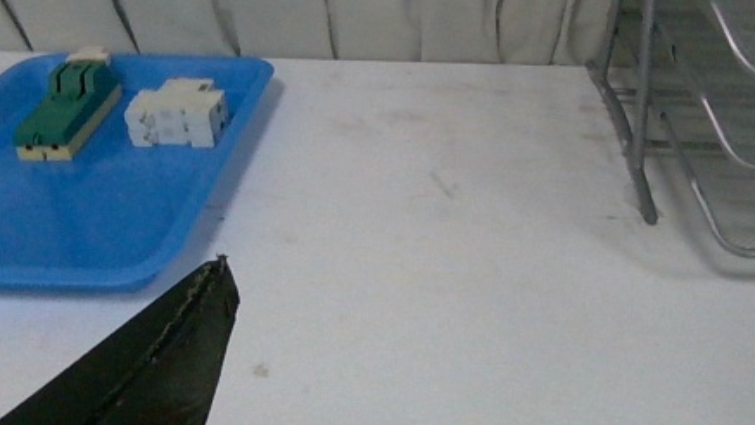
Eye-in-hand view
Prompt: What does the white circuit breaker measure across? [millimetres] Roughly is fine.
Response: 88

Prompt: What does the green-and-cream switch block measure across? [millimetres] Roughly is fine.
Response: 57

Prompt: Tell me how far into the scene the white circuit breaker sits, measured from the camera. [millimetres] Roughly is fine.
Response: 608

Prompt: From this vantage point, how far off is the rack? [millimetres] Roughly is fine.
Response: 541

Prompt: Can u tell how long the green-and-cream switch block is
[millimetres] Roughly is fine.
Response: 118

